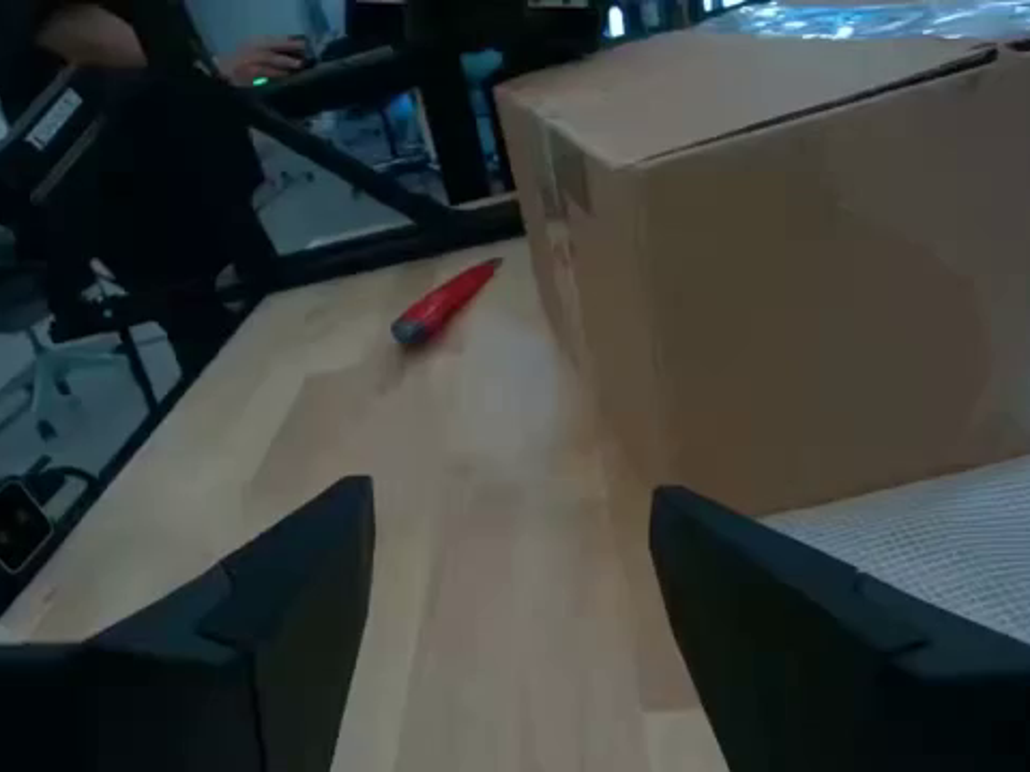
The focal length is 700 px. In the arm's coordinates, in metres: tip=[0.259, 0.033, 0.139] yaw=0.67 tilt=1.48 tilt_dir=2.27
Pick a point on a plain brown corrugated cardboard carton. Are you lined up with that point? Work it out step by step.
Plain brown corrugated cardboard carton: at (825, 211)
Where the gripper would land if lowered straight down: below the image
Gap right in the image ≈ 0.115 m
Gap up in the image ≈ 0.144 m
Image right, in the arm's axes = (cos(yaw), sin(yaw)) = (cos(0.67), sin(0.67)) = (0.784, 0.621)
Image up, in the arm's axes = (-sin(yaw), cos(yaw)) = (-0.621, 0.784)
Move = gap right × image right + gap up × image up = 0.115 × (0.784, 0.621) + 0.144 × (-0.621, 0.784) = (0.001, 0.184) m
Goal = tip + move = (0.259, 0.033) + (0.001, 0.184) = (0.260, 0.217) m
Distance to move = √(0.001² + 0.184²) = 0.184 m
Lined up (within 0.02 m)? 0.184 ≥ 0.02, so no
